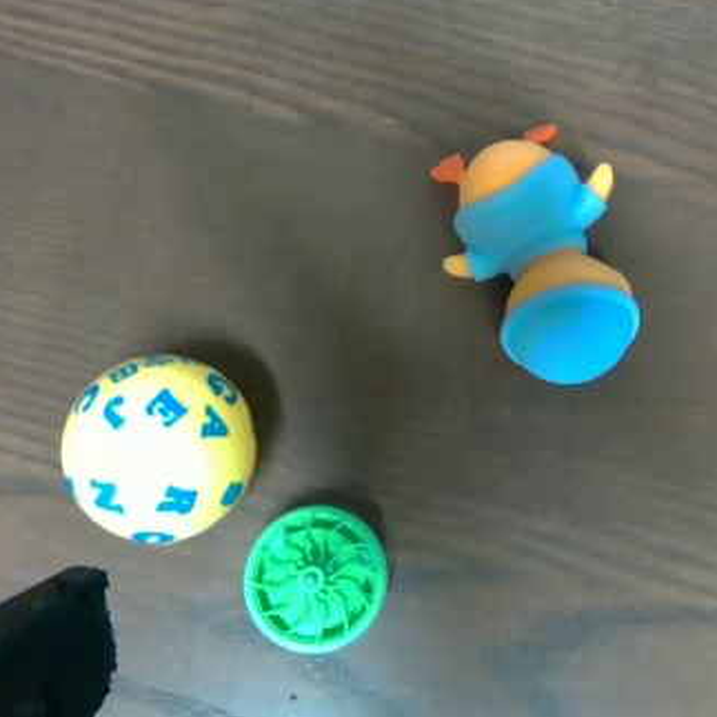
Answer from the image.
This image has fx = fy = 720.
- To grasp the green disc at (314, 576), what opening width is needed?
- Roughly 5.1 centimeters.
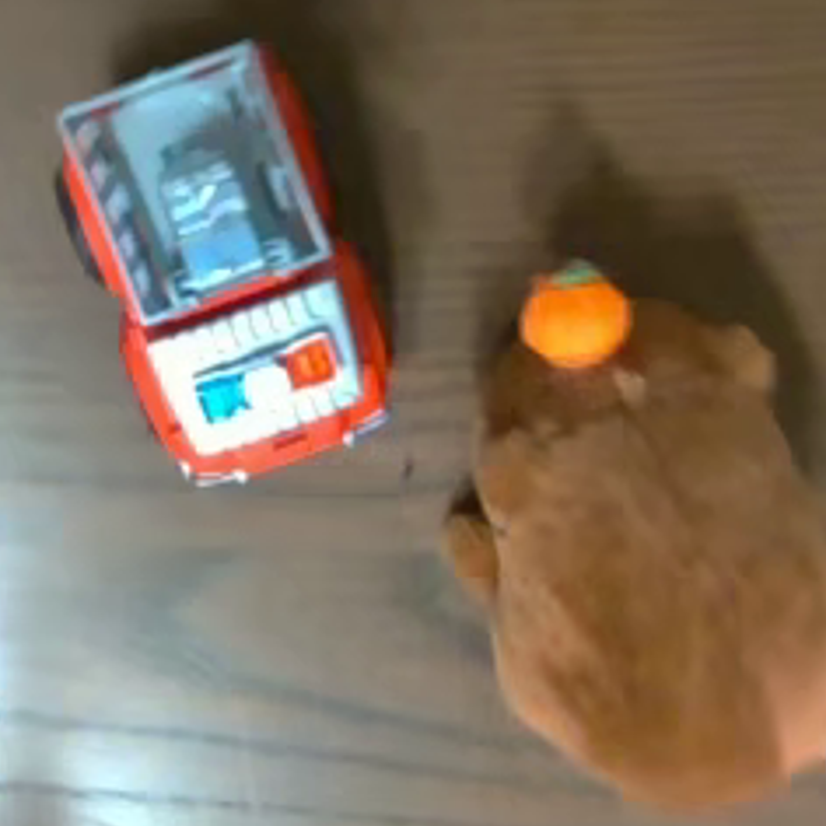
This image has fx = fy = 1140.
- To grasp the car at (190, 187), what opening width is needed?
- Roughly 4.3 centimeters.
